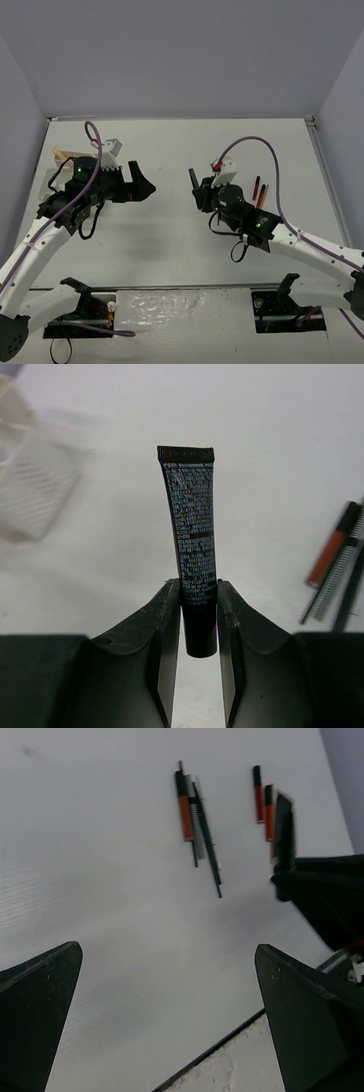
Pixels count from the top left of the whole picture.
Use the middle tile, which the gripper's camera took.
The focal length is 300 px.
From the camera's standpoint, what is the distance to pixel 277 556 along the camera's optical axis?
32.4 cm

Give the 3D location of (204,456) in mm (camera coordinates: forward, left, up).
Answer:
(133, -10, 40)

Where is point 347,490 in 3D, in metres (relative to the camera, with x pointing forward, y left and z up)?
(0.324, -0.186, 0.062)

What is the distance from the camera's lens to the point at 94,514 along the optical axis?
0.43m

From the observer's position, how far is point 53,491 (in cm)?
43.5

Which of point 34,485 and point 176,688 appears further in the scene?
point 34,485

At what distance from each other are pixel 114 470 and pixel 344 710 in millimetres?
452

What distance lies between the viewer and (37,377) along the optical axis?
0.60m

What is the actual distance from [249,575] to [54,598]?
25.3cm

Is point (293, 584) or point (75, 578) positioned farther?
point (75, 578)

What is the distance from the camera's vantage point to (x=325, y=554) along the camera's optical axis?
300 millimetres

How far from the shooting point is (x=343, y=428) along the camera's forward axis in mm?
353

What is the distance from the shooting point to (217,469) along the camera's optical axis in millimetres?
390

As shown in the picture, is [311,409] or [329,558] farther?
[311,409]

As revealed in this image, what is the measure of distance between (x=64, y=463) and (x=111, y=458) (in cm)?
6.7

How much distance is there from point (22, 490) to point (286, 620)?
0.36 metres

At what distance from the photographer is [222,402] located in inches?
16.87
